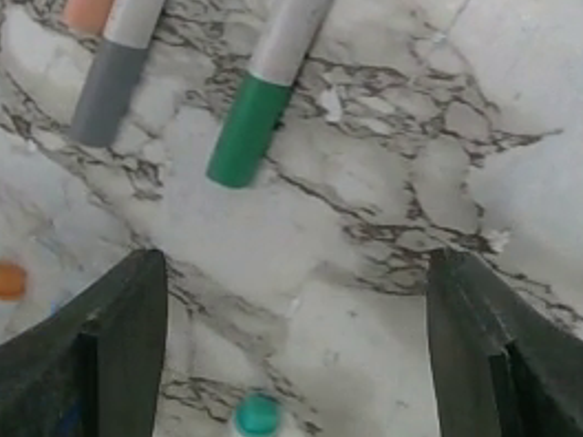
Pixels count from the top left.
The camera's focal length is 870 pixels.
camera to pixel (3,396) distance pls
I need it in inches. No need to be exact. About 3 in.
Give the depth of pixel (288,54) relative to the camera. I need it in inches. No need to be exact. Roughly 9 in.
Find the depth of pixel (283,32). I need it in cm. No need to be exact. Estimated at 22 cm.
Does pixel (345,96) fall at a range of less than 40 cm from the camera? yes
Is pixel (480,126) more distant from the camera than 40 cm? no
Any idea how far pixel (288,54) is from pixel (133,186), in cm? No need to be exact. My estimate is 6 cm.
